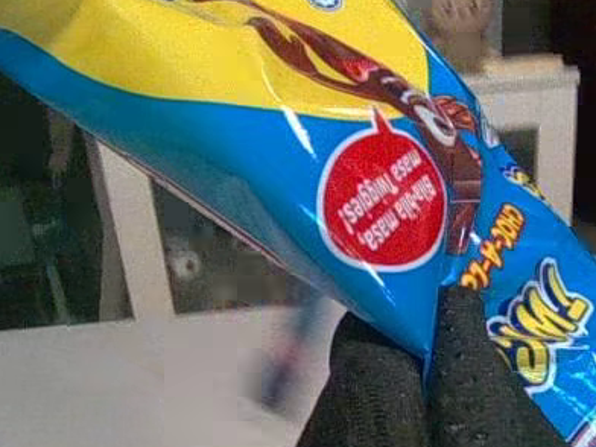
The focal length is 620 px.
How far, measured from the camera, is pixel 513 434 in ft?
0.20

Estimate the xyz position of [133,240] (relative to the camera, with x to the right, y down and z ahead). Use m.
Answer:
(-0.253, 0.029, 0.985)

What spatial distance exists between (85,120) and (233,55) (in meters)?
0.02

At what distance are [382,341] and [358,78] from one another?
0.04 m

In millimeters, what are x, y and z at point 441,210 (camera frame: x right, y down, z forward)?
(22, -2, 92)

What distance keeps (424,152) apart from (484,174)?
0.105ft

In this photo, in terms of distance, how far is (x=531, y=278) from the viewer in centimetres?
11.6

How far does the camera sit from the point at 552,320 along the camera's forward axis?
11.3cm

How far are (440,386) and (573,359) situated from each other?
5.2 cm

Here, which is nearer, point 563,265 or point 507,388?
point 507,388

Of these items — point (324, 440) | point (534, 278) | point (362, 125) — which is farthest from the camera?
point (534, 278)

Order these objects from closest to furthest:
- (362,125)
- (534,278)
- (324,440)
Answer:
1. (324,440)
2. (362,125)
3. (534,278)

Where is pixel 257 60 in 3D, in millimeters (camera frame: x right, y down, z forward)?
(-5, -21, 82)

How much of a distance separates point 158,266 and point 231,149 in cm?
94.8

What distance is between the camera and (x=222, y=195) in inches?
3.16

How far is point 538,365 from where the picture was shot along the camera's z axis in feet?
0.34

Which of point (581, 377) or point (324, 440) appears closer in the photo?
point (324, 440)

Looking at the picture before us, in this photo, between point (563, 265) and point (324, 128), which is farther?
point (563, 265)

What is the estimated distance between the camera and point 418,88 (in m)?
0.11

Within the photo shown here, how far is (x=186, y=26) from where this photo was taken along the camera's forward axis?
7.8 cm

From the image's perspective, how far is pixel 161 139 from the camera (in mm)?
77

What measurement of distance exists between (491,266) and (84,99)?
74 mm

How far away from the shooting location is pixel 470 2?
1208 mm
